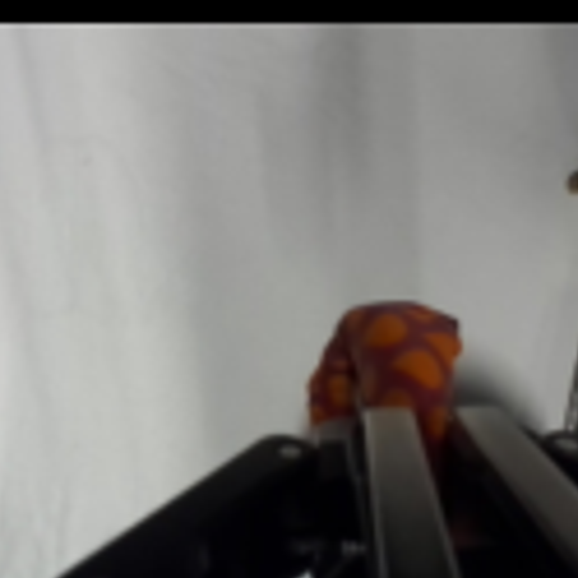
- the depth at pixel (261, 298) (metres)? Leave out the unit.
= 0.372
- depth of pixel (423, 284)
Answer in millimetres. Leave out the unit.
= 367
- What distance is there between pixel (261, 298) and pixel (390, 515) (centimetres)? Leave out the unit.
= 29.2
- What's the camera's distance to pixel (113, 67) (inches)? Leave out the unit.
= 13.7
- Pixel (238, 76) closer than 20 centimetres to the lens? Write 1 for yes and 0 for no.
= 0
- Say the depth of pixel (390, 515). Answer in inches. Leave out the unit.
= 3.3
